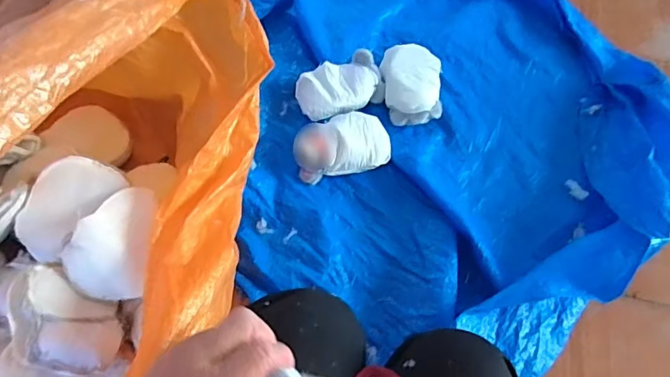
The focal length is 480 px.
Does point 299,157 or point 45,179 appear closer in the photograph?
point 45,179

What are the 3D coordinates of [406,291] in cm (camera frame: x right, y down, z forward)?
(11.9, 17.2, 79.5)

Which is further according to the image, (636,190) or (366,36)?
(366,36)

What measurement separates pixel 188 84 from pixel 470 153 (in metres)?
0.56

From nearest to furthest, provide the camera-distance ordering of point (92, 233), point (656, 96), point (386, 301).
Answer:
point (92, 233) < point (386, 301) < point (656, 96)

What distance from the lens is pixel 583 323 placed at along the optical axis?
794 mm

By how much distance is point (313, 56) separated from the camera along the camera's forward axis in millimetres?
1043

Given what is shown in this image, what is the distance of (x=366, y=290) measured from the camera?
2.683ft

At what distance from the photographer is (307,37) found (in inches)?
41.80

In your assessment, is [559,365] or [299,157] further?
[299,157]

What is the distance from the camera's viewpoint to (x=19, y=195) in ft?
2.37

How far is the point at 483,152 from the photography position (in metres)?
0.96

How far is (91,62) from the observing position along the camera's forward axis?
494mm

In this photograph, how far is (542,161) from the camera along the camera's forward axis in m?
0.95

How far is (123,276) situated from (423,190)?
1.736 feet

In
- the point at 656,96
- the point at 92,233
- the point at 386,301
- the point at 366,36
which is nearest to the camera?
the point at 92,233

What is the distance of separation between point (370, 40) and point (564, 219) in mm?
560

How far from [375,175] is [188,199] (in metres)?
0.37

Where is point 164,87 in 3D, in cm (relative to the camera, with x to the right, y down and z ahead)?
(-32.1, -19.1, 89.8)

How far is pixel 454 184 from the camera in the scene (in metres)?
0.91

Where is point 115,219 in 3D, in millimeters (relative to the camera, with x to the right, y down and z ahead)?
(-330, 46, 717)

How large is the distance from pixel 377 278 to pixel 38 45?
58.9 cm

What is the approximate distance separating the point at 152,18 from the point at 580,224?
77.6 centimetres
